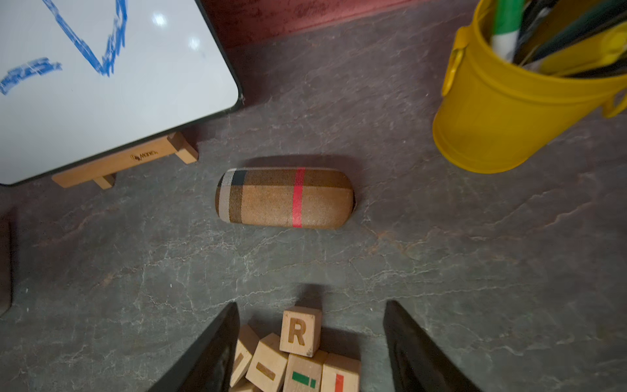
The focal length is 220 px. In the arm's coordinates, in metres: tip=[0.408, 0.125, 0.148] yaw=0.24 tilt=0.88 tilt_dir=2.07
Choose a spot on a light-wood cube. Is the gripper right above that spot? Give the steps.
Light-wood cube: pixel (266, 370)
Where the gripper would land: (351, 301)
Gap right in the image ≈ -0.073 m
Gap up in the image ≈ -0.052 m
Image right, in the arm's axes = (cos(yaw), sin(yaw)) = (cos(0.24), sin(0.24)) = (0.971, 0.238)
Image up, in the arm's axes = (-sin(yaw), cos(yaw)) = (-0.238, 0.971)
Move = gap right × image right + gap up × image up = -0.073 × (0.971, 0.238) + (-0.052) × (-0.238, 0.971) = (-0.059, -0.068) m
Target = tip + move = (0.408, 0.125) + (-0.059, -0.068) = (0.349, 0.057) m
Length of the move = √((-0.059)² + (-0.068)²) = 0.090 m
Lined up (within 0.02 m)? 0.090 ≥ 0.02, so no
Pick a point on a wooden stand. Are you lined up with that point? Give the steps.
Wooden stand: pixel (101, 169)
Where the gripper would land: (351, 301)
Gap right in the image ≈ -0.315 m
Gap up in the image ≈ 0.143 m
Image right, in the arm's axes = (cos(yaw), sin(yaw)) = (cos(0.24), sin(0.24)) = (0.971, 0.238)
Image up, in the arm's axes = (-sin(yaw), cos(yaw)) = (-0.238, 0.971)
Move = gap right × image right + gap up × image up = -0.315 × (0.971, 0.238) + 0.143 × (-0.238, 0.971) = (-0.340, 0.064) m
Target = tip + move = (0.408, 0.125) + (-0.340, 0.064) = (0.068, 0.189) m
Length of the move = √((-0.340)² + 0.064²) = 0.346 m
Lined up (within 0.02 m)? 0.346 ≥ 0.02, so no
